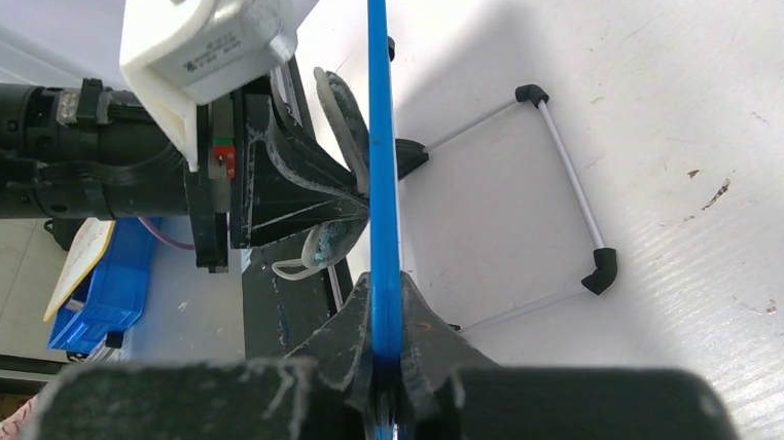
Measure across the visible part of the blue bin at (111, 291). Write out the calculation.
Physical size: about 9.8 cm
Edges: (86, 279), (140, 315)
Apparent size = sqrt((140 - 86)^2 + (315 - 279)^2) = 65 px
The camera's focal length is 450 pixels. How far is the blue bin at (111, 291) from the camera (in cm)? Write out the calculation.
Depth = focal length * physical size / apparent size = 450 * 9.8 / 65 = 67.8 cm
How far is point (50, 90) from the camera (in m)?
0.179
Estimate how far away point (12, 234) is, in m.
2.390
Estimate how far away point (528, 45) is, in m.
0.330
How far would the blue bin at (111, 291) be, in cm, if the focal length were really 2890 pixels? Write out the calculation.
Depth = focal length * physical size / apparent size = 2890 * 9.8 / 65 = 435.7 cm
